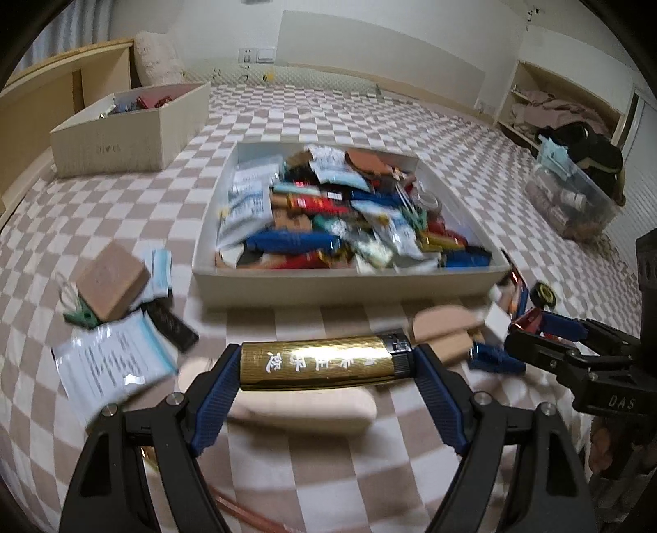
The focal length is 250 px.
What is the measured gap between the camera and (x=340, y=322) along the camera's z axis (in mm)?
211

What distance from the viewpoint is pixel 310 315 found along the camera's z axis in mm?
211

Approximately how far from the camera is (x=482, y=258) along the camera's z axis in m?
0.246

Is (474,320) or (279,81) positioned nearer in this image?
(474,320)

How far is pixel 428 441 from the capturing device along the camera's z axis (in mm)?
147

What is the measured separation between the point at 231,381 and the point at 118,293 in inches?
5.89

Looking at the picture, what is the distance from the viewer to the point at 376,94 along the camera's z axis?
3.098 ft

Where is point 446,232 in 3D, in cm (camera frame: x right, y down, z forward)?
(14.4, -5.8, 27.4)

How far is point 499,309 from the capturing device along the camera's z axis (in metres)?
0.228

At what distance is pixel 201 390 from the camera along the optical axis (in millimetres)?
76

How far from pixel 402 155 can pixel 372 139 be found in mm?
175

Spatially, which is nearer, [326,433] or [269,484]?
[269,484]

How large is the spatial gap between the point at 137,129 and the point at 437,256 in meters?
0.467

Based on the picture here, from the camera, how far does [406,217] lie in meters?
0.271

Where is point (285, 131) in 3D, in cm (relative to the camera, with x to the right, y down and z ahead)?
(-9.0, -32.8, 48.0)

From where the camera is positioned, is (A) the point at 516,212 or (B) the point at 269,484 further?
(A) the point at 516,212

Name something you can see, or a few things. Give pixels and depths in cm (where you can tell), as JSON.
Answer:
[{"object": "gold lighter", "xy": [316, 362], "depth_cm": 10.4}, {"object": "white packet", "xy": [110, 361]}, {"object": "brown block", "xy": [110, 281], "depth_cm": 16.0}, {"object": "white tray", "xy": [340, 287], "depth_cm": 19.5}, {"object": "plastic bin", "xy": [570, 201]}]

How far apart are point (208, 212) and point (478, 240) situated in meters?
0.310
